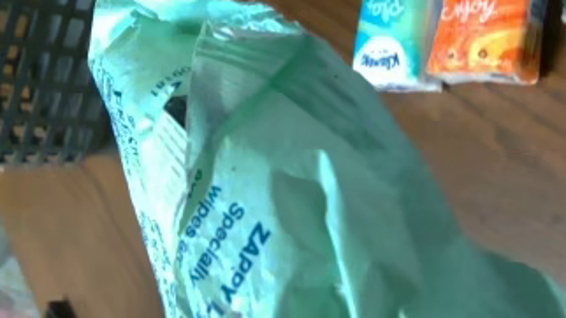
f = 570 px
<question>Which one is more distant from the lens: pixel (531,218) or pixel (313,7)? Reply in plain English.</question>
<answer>Pixel (313,7), by depth.</answer>
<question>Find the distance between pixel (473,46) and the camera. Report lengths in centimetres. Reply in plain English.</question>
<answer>It's 28.4 cm away.</answer>
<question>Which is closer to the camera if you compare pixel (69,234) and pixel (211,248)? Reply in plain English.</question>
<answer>Pixel (211,248), I think.</answer>
